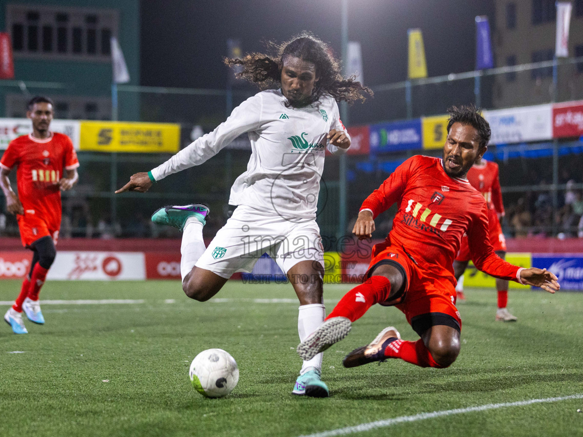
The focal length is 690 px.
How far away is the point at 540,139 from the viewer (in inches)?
670

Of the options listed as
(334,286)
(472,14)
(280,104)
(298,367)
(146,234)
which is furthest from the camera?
(472,14)

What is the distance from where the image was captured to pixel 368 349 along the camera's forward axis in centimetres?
442

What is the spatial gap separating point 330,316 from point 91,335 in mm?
4384

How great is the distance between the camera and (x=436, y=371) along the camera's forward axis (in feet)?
17.2

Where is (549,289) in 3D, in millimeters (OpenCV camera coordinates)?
(1578, 438, 4202)

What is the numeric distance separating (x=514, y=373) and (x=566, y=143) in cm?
1293

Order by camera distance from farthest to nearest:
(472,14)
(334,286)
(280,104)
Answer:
(472,14) → (334,286) → (280,104)

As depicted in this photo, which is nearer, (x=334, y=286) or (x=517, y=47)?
(x=334, y=286)

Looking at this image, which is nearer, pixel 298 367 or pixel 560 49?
pixel 298 367

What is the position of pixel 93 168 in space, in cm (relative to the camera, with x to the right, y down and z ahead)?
(-637, -160, 2244)

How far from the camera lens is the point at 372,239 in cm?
1942

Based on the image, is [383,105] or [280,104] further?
[383,105]

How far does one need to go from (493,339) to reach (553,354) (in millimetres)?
996

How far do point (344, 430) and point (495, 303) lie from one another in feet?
27.7

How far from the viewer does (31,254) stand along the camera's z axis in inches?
679

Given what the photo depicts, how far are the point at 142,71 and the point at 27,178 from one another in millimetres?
28655

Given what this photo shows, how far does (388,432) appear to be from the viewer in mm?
3379

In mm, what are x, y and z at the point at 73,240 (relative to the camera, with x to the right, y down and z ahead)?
(-6228, 617, 19934)

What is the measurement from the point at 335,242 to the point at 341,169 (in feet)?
8.98

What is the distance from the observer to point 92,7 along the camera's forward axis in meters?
32.1

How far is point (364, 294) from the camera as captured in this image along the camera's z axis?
4023 mm

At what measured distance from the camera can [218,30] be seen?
3653 centimetres
